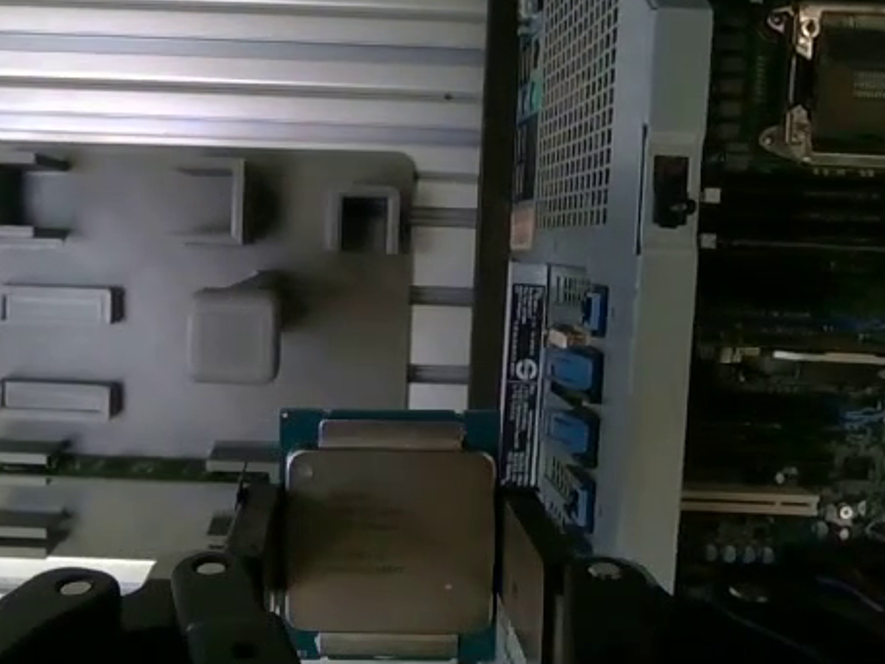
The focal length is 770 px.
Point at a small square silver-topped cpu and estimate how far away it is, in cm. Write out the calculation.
Pixel: (391, 531)
Edges: (390, 451), (390, 633)
Size in pixels = 633 - 451 = 182 px
Real size ~ 3.8 cm
Depth = focal length * real size / size in pixels = 770 * 3.8 / 182 = 16.1 cm
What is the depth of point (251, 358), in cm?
24.0
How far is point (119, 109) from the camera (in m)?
0.381
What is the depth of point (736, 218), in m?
0.355
